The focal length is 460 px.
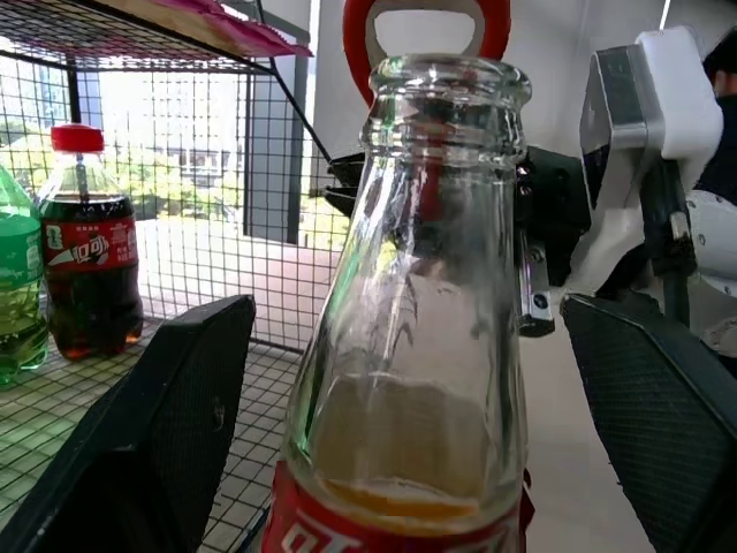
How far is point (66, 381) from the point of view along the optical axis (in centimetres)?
29.3

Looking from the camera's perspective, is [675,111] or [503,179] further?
[675,111]

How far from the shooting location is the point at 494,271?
0.267 feet

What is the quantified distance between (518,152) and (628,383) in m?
0.044

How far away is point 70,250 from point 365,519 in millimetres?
292

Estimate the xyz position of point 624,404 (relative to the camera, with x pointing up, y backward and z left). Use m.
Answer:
(-0.021, -0.075, -0.043)

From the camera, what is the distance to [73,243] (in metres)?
0.290

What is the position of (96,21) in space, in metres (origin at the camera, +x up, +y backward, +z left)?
(0.124, -0.218, 0.131)

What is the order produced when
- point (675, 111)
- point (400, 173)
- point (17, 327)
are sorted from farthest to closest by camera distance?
point (17, 327)
point (675, 111)
point (400, 173)

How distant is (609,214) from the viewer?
0.484 ft

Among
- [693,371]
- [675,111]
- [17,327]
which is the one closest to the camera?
[693,371]

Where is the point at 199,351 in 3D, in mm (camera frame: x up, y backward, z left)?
(-11, -70, 26)

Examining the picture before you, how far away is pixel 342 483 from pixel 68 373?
298mm

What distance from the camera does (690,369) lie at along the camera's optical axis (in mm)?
63

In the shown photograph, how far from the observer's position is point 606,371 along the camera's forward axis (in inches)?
3.20

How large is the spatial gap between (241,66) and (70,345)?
0.223 metres

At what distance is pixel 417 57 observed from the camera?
79 mm

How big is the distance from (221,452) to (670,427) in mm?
70

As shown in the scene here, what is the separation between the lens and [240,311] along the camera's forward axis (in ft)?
0.300

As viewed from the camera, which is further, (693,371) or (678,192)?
(678,192)

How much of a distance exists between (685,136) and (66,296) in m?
0.340

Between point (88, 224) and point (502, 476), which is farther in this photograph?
point (88, 224)

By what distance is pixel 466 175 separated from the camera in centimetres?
8.2
